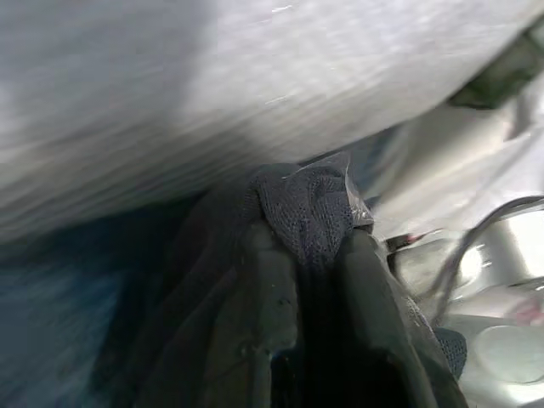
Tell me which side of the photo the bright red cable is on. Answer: Right side, but it's dark grey, not red
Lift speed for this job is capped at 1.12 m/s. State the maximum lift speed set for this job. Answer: 1.12 m/s
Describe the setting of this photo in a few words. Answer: A cluttered area, seen close up
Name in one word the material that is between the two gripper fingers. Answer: Fabric
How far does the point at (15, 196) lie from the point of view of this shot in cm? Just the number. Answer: 11.0
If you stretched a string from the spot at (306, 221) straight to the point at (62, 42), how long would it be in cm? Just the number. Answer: 6.7
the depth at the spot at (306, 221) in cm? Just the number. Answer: 8.1
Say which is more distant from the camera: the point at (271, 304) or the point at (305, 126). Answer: point at (305, 126)
